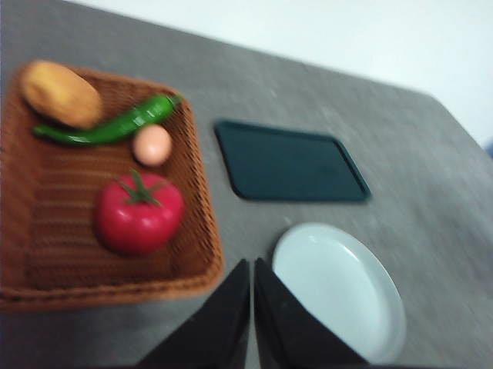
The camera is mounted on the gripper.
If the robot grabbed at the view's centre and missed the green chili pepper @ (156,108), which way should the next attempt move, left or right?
left
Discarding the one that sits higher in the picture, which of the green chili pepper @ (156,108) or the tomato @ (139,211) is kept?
the tomato
